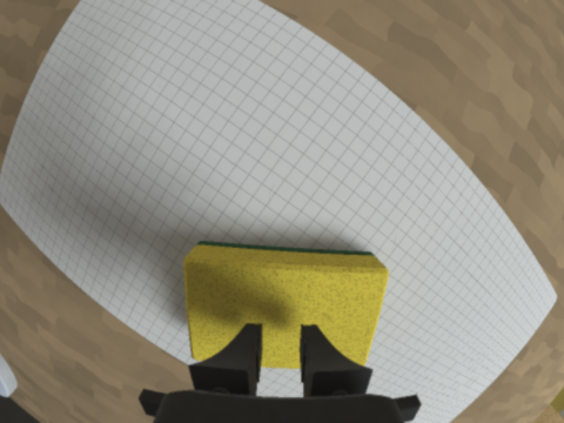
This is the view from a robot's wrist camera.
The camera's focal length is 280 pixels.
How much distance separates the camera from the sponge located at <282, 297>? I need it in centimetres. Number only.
12
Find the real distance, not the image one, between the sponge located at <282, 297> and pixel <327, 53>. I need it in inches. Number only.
5
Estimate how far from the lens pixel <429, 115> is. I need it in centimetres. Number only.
14
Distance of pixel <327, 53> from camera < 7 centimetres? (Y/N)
N.
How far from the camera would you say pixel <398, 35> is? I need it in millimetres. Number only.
127
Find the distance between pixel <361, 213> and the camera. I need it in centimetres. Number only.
14
